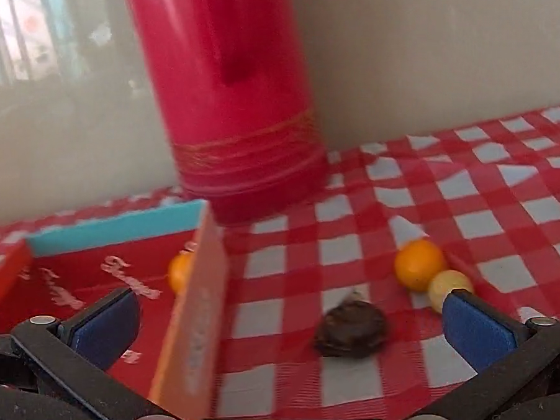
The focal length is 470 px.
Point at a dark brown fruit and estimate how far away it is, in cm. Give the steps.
Location: (351, 330)
Edges: (318, 324), (388, 329)
Apparent size = √((388 - 318)² + (329 - 324)²) = 70 px
Physical size ≈ 3.7 cm
Depth = focal length × physical size / apparent size = 470 × 3.7 / 70 = 24.8 cm
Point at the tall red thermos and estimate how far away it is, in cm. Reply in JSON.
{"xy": [219, 25], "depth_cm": 33.2}
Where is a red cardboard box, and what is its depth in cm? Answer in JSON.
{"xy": [194, 311], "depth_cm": 23.3}
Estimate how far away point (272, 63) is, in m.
0.378
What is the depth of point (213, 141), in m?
0.388
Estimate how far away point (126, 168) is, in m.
0.559
